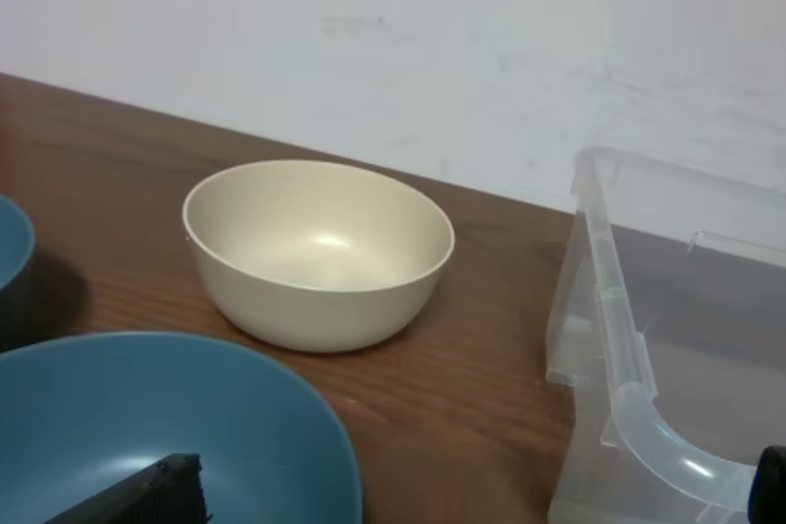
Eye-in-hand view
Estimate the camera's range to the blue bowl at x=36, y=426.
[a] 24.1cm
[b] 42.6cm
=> [a]
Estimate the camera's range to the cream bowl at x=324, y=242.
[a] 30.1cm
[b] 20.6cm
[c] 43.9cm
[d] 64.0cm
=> [c]
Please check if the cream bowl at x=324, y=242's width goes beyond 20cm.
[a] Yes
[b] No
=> [b]
